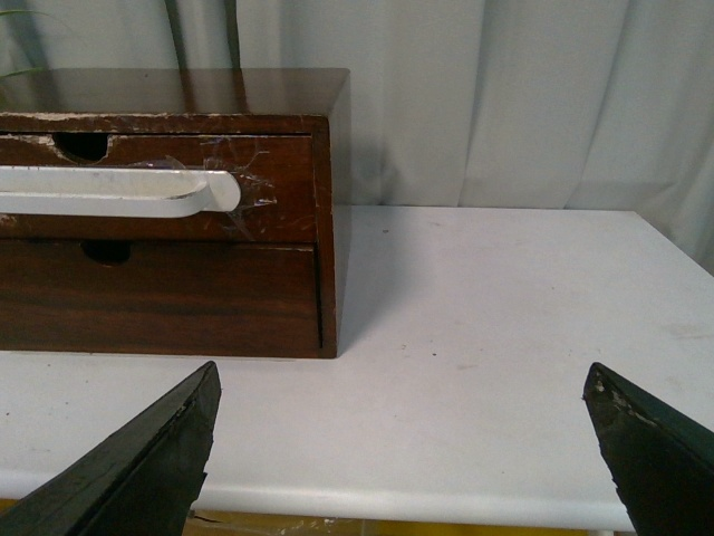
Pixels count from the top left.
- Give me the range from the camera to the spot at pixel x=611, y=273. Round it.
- 0.53 m.
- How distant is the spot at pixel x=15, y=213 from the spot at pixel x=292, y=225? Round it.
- 0.21 m.
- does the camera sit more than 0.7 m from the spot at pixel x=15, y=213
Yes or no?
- No.
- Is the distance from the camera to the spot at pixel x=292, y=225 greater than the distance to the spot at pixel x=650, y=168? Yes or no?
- No.
